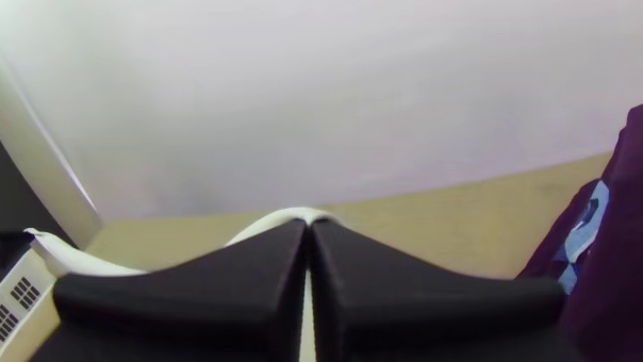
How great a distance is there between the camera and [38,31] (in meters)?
0.662

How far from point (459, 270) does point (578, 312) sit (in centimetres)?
19.1

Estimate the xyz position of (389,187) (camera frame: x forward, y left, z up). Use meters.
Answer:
(0.616, -0.115, -0.013)

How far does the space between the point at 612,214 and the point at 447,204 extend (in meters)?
0.264

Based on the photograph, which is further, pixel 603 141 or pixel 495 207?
pixel 603 141

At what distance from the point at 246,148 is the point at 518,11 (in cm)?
50.7

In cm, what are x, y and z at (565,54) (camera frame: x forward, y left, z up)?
(38.9, -33.1, 15.6)

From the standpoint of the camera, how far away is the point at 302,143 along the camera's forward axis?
614mm

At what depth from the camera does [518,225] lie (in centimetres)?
34.6

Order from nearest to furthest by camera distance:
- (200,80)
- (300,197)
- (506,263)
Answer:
(506,263), (200,80), (300,197)

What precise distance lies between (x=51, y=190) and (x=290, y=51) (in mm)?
1272

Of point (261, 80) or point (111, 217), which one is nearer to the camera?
point (261, 80)

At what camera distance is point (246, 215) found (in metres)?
0.584

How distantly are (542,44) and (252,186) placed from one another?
0.572 m

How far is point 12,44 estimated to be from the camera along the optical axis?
73.5 cm

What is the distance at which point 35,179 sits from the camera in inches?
47.77

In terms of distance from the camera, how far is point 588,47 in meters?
0.370

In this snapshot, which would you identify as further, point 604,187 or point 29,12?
point 29,12

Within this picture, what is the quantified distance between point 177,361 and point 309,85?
529mm

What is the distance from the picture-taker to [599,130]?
433 mm

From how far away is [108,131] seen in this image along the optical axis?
2.583ft

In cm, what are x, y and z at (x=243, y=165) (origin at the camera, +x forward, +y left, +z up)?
(69.6, 15.1, 2.8)

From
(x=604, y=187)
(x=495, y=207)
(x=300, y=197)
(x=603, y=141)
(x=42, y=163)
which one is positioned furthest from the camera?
(x=42, y=163)
